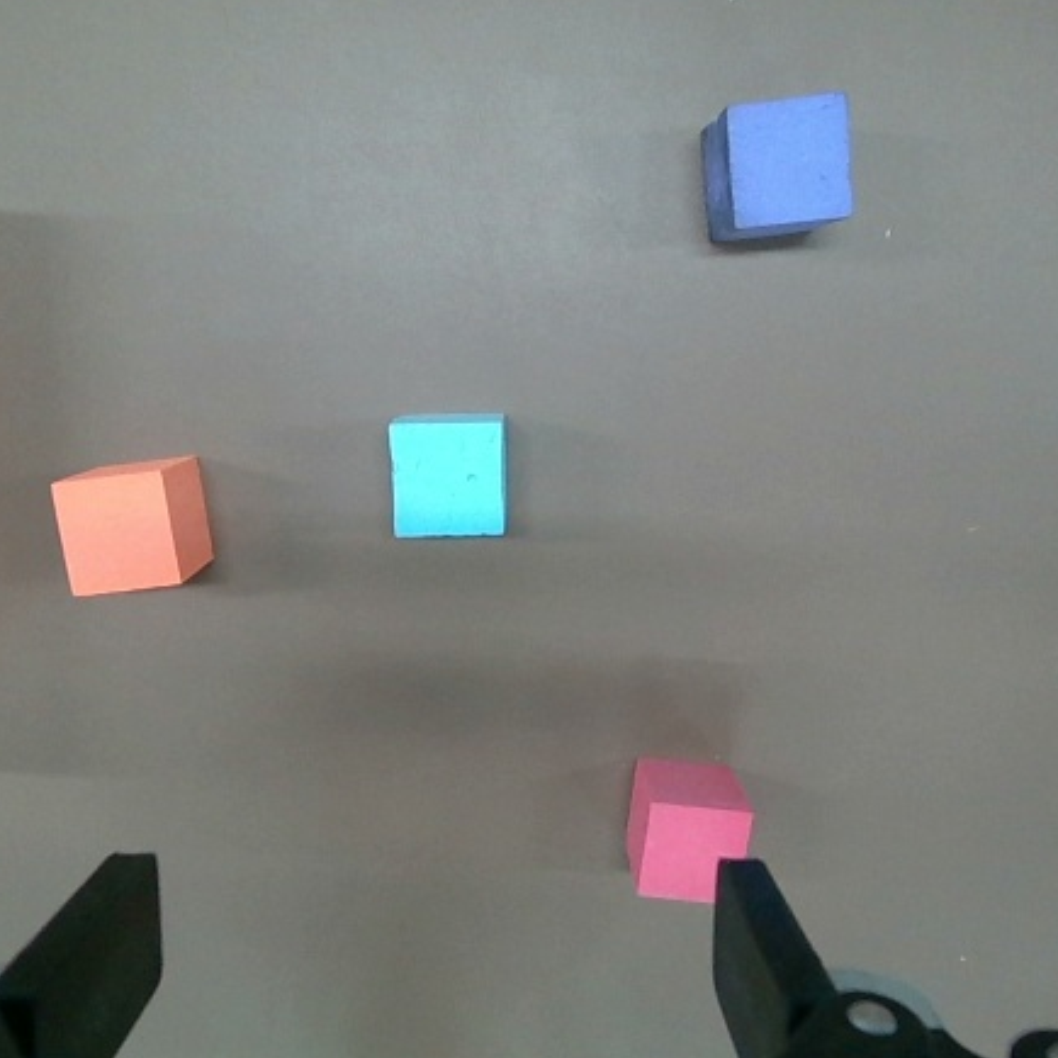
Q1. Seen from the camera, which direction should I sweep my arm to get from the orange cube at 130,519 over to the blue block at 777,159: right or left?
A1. right

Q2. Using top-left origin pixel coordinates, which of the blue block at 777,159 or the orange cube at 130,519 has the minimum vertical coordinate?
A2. the blue block

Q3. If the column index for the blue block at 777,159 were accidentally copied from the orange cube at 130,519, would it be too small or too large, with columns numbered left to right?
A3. too small

